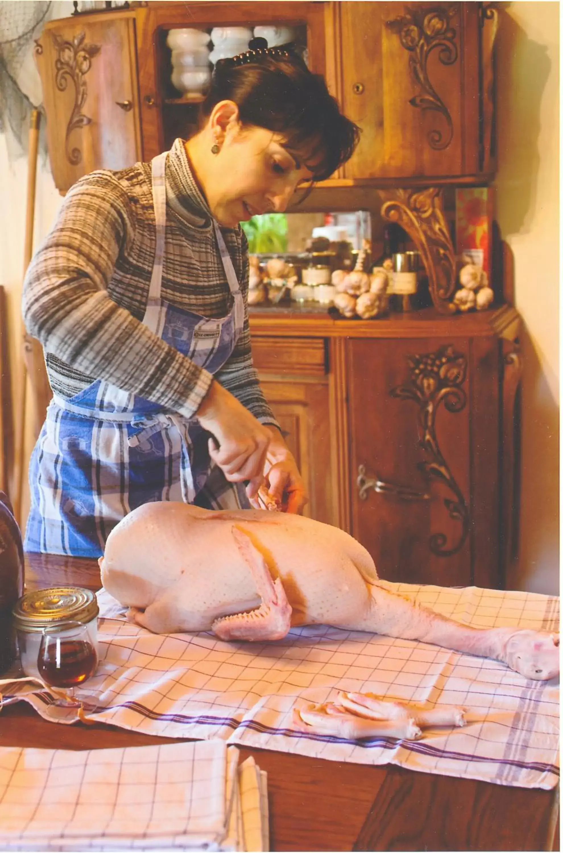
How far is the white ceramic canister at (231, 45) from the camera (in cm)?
222.3
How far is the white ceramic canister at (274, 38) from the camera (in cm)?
220.3
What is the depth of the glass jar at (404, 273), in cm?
228.1
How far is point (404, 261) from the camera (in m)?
2.283
